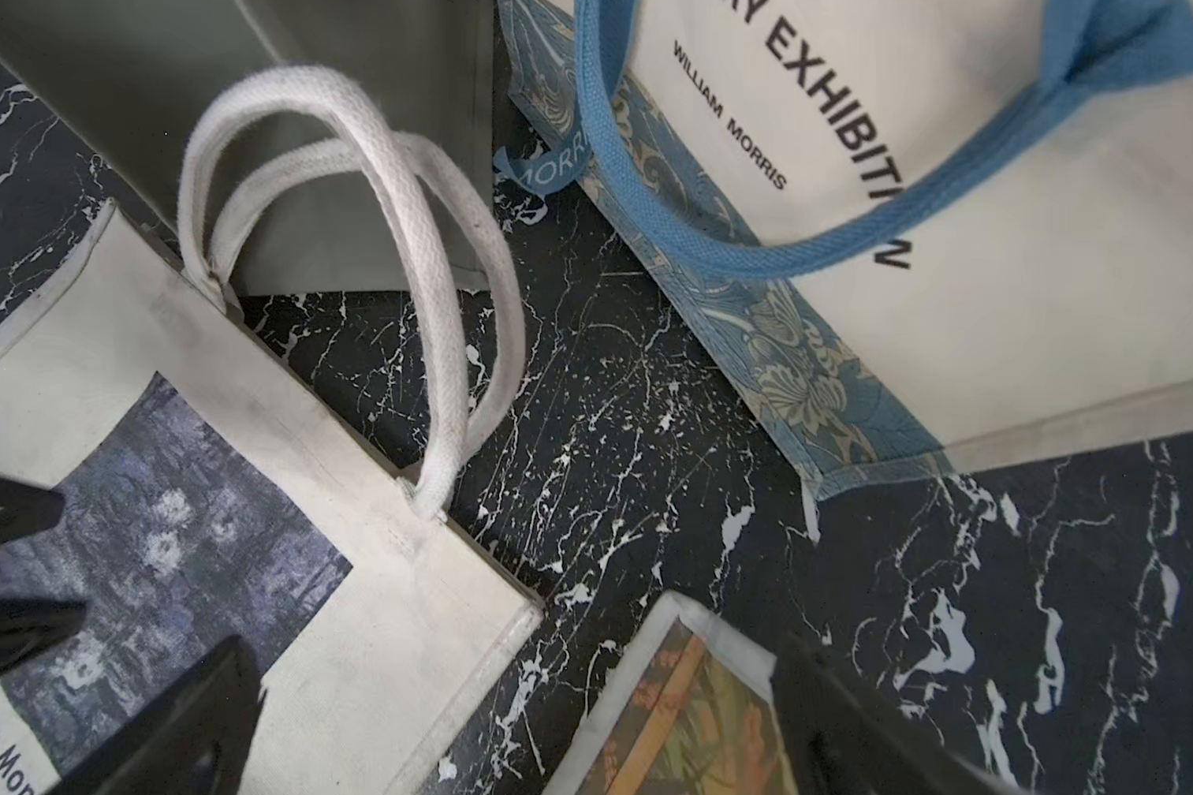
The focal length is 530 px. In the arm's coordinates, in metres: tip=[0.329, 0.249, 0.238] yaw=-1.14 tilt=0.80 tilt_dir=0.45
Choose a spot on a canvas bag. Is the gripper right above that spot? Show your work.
Canvas bag: at (1070, 316)
Going straight down, the gripper lands at: (533, 589)
Gap right in the picture ≈ 0.167 m
Gap up in the picture ≈ 0.082 m
Picture right, in the arm's axes = (cos(yaw), sin(yaw)) = (cos(-1.14), sin(-1.14)) = (0.418, -0.909)
Picture up, in the arm's axes = (-sin(yaw), cos(yaw)) = (0.909, 0.418)
Move = gap right × picture right + gap up × picture up = 0.167 × (0.418, -0.909) + 0.082 × (0.909, 0.418) = (0.144, -0.118) m
Goal = tip + move = (0.329, 0.249) + (0.144, -0.118) = (0.473, 0.131) m
Length of the move = √(0.144² + (-0.118)²) = 0.186 m
Lined up (within 0.02 m)? 0.186 ≥ 0.02, so no
